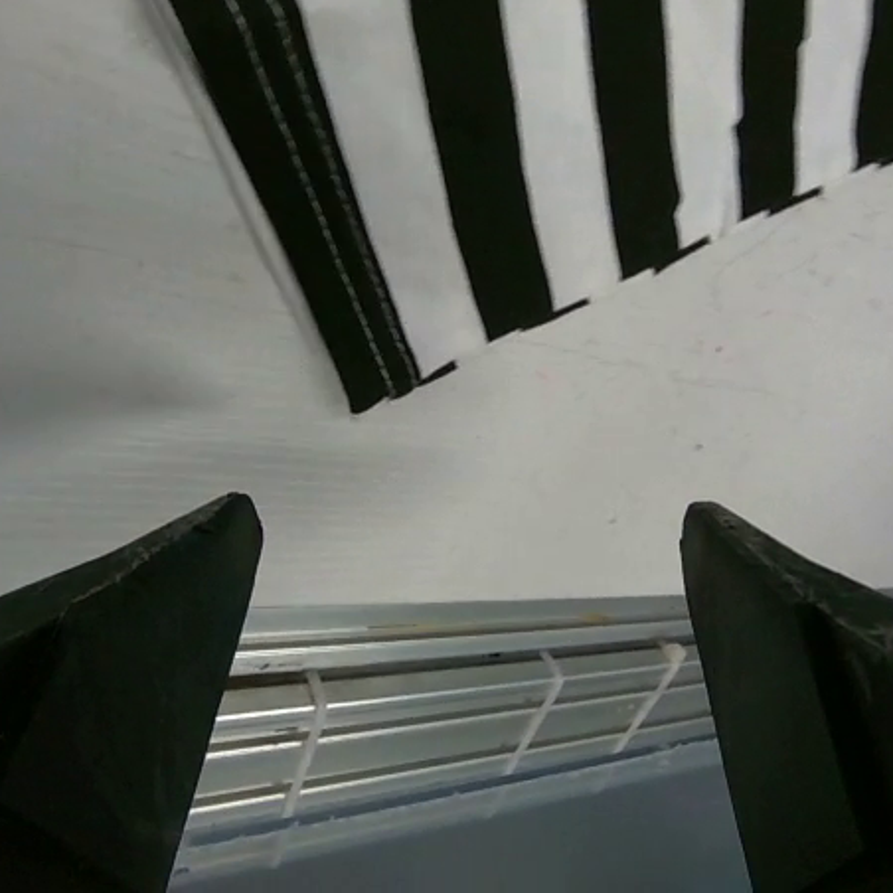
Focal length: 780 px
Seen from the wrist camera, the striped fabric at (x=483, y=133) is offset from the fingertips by three millimetres to the right.
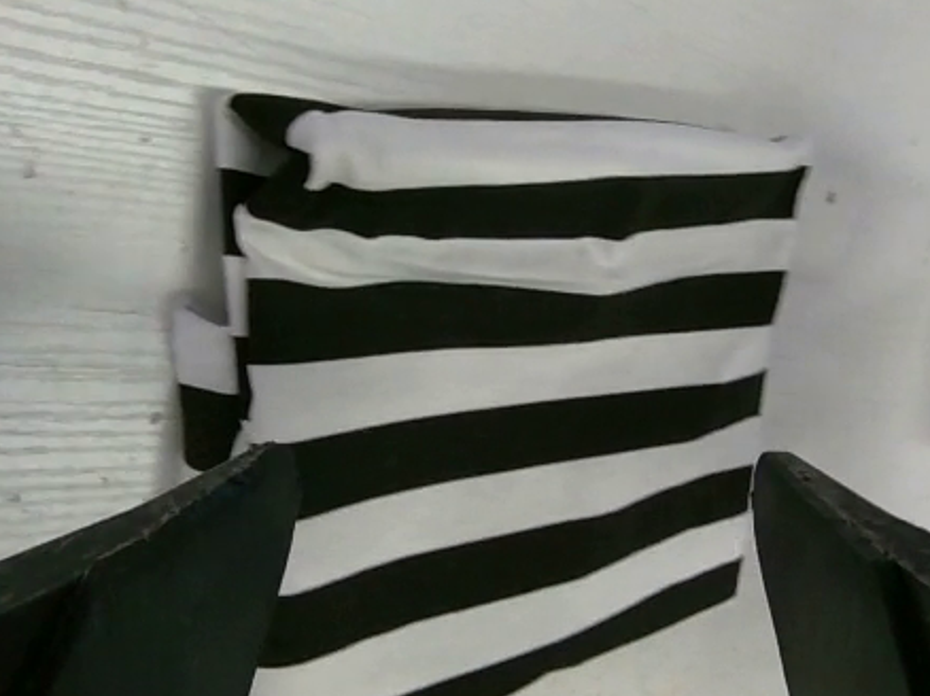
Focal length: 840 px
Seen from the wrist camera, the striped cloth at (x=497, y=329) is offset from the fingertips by eleven millimetres to the left.
